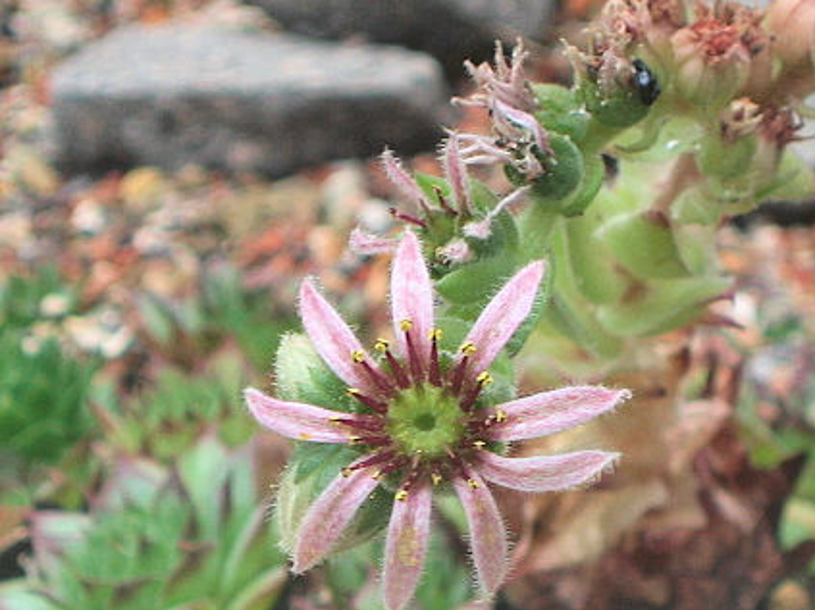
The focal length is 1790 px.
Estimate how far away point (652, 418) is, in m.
0.168
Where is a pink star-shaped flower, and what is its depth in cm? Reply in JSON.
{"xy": [430, 426], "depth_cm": 12.0}
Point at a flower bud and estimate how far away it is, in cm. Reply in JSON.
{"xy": [715, 56], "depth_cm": 13.3}
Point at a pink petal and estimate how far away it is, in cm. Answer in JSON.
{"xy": [544, 470], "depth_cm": 11.6}
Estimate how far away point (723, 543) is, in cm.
17.9
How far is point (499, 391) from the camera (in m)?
0.120
